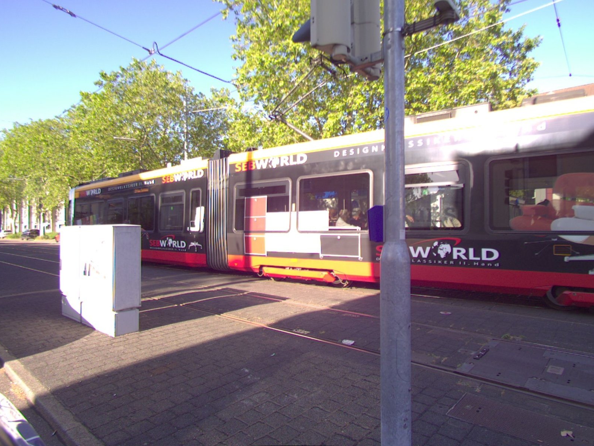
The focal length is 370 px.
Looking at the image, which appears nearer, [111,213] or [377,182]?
[377,182]

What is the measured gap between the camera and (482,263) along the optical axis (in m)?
6.35

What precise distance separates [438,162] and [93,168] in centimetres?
3960

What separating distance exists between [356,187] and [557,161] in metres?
4.50

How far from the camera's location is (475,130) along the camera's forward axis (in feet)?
21.0

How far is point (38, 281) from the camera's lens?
9.81m

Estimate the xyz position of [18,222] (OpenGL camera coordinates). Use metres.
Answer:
(-59.55, 0.12, -79.01)

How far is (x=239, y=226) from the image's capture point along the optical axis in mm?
9745

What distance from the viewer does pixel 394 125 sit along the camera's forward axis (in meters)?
1.88

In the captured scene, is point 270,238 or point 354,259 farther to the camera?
point 270,238

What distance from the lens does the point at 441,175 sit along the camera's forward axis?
871 centimetres

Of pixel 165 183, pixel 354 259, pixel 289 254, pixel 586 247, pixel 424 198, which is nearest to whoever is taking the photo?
pixel 586 247

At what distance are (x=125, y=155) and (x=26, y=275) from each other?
70.5 feet

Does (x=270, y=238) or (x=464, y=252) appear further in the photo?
(x=270, y=238)

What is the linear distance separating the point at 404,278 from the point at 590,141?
3537mm

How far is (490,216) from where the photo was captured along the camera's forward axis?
6.29 meters

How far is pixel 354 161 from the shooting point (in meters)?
7.71

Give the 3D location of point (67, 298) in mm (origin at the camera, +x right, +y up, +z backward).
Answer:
(-4676, -1486, -7536)

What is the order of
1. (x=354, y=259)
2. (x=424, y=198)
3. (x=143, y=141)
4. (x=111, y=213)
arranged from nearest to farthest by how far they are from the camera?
(x=354, y=259)
(x=424, y=198)
(x=111, y=213)
(x=143, y=141)

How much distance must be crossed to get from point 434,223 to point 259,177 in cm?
418

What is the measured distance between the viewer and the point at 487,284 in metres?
6.27

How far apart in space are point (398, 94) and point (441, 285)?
18.1 ft

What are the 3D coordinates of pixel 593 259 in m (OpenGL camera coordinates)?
(4.34, -0.53, -5.43)
